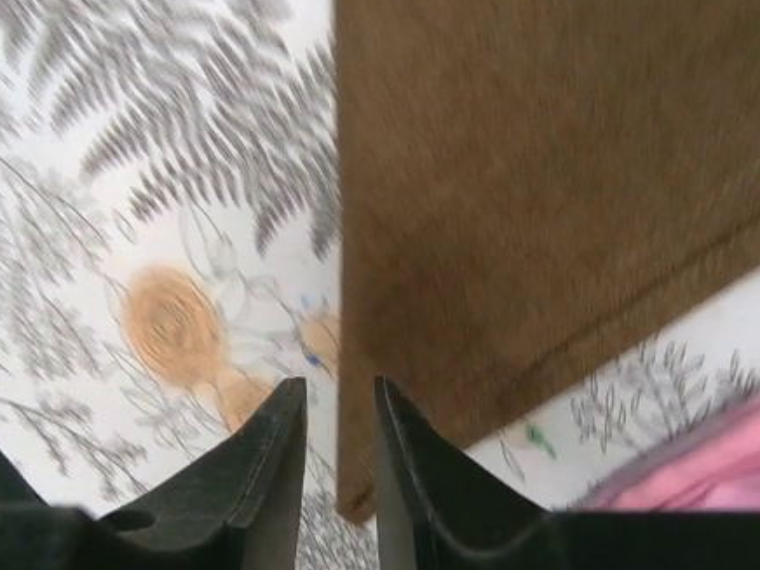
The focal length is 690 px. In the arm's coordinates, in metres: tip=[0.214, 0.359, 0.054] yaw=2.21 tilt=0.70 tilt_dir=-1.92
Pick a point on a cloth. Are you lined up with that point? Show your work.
Cloth: pixel (619, 88)
Spot straight below the gripper: (405, 334)
Offset right in the image ≈ 0.048 m
Offset up in the image ≈ 0.064 m
Image right, in the arm's axes = (cos(yaw), sin(yaw)) = (cos(2.21), sin(2.21)) = (-0.597, 0.803)
Image up, in the arm's axes = (-sin(yaw), cos(yaw)) = (-0.803, -0.597)
Move = offset right · image right + offset up · image up = 0.048 · (-0.597, 0.803) + 0.064 · (-0.803, -0.597) = (-0.080, 0.000) m
New position = tip + move = (0.214, 0.359) + (-0.080, 0.000) = (0.134, 0.359) m
Distance to move = √((-0.080)² + 0.000²) = 0.080 m
Lined up (within 0.02 m)? 0.080 ≥ 0.02, so no
